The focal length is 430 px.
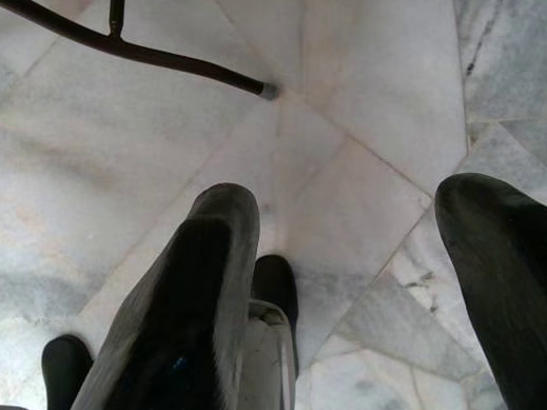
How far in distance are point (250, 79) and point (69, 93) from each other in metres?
0.296

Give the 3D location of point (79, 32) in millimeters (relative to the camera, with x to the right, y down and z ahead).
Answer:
(-228, -204, 499)

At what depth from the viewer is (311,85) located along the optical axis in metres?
0.659

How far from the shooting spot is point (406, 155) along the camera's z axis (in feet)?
2.125

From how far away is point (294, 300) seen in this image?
2.079 feet

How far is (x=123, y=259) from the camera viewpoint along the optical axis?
25.98 inches

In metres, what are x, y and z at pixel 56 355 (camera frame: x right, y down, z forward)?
(-0.321, 0.223, 0.649)

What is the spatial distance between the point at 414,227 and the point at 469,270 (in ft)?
1.916

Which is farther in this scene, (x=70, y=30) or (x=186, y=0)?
(x=186, y=0)

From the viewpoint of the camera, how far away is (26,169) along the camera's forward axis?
676 millimetres

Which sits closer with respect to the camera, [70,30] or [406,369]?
[70,30]

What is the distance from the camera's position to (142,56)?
0.545 metres

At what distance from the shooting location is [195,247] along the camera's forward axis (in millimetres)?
70

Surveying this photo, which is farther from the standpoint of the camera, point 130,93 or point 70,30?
point 130,93

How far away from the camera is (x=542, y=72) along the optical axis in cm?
65.2

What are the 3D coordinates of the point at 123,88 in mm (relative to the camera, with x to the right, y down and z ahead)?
(-236, -185, 671)

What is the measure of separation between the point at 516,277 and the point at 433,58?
2.215ft

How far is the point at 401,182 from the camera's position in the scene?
2.117ft

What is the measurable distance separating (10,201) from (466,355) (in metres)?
0.733

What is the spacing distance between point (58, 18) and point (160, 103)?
207 millimetres

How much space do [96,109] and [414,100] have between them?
50.2 cm
